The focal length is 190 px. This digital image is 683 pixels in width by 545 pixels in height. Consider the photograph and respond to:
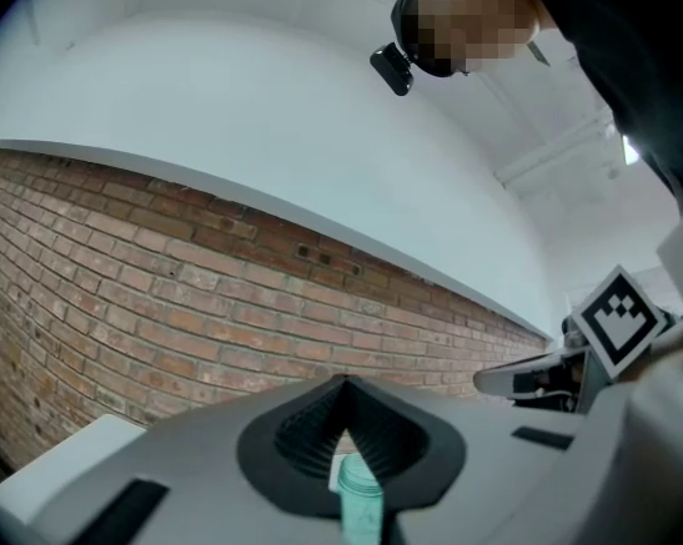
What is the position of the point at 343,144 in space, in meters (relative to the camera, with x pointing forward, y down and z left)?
(0.590, -0.448, -0.006)

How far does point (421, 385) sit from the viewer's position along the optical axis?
25.70 inches

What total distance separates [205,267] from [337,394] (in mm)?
530

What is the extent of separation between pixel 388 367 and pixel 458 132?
1881 millimetres

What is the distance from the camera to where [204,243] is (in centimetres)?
47.1

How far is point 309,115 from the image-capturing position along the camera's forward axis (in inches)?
22.14

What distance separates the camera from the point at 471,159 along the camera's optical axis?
3.911ft

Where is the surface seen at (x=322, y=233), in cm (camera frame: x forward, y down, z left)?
(57.7, -12.0, 5.8)

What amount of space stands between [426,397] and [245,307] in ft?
1.671

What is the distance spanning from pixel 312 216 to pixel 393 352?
537 millimetres

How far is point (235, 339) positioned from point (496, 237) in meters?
1.443

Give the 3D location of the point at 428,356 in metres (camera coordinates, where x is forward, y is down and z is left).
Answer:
(0.705, 0.351, -0.368)

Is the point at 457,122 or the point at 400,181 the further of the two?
the point at 457,122

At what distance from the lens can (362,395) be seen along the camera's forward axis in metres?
0.084

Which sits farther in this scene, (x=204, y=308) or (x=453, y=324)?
(x=453, y=324)

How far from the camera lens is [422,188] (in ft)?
2.370

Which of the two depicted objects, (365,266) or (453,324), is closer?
(365,266)

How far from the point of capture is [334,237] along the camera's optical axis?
585mm

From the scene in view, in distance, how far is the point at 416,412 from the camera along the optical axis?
0.060m

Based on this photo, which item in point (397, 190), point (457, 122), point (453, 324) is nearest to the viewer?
point (397, 190)

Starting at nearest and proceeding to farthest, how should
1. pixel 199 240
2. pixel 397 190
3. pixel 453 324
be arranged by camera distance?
1. pixel 199 240
2. pixel 397 190
3. pixel 453 324

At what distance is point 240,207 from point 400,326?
68.7 centimetres

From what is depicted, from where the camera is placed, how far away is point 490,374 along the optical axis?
151mm
